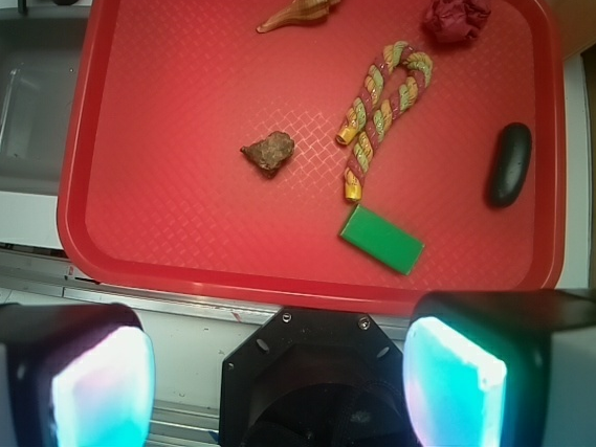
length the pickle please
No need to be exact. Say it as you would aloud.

seven centimetres

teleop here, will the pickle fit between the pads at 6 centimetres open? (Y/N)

Y

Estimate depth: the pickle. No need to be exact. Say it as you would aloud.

twenty-six centimetres

